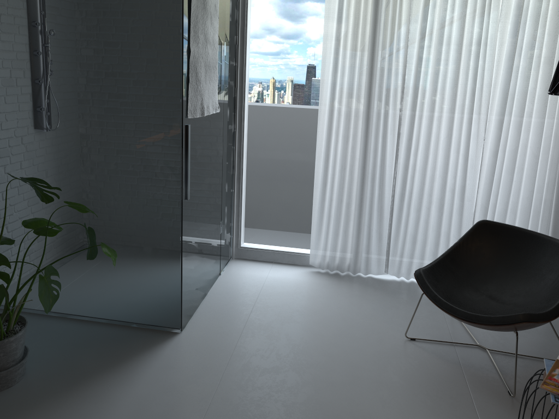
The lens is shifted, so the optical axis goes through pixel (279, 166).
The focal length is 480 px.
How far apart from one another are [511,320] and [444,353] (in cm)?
57

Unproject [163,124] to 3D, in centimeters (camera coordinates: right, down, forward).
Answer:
(-65, -24, 271)

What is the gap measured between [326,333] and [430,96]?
1822 mm

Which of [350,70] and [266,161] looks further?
[266,161]

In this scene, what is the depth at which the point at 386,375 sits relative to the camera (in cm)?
263

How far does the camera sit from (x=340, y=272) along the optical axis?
12.9 feet

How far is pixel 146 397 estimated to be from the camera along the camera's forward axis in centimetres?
237

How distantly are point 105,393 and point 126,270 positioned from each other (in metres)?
0.73

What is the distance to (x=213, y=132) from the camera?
330 cm

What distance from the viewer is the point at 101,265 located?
2951 millimetres

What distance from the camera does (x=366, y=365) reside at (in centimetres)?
271

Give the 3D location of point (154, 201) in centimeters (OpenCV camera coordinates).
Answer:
(-73, 20, 281)

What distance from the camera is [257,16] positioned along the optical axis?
3736 mm

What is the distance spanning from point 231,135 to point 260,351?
65.2 inches

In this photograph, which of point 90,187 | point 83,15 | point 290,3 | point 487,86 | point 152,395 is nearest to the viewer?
point 152,395

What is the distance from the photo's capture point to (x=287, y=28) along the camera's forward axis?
3717mm

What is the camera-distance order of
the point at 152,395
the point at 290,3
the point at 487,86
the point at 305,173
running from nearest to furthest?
the point at 152,395, the point at 487,86, the point at 290,3, the point at 305,173

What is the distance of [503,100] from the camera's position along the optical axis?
135 inches

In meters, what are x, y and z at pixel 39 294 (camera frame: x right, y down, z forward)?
(-1.07, 0.58, 2.16)

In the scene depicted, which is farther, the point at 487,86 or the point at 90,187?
the point at 487,86

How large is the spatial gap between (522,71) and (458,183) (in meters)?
0.91

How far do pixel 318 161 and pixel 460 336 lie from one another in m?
1.57

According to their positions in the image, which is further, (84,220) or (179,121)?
(84,220)
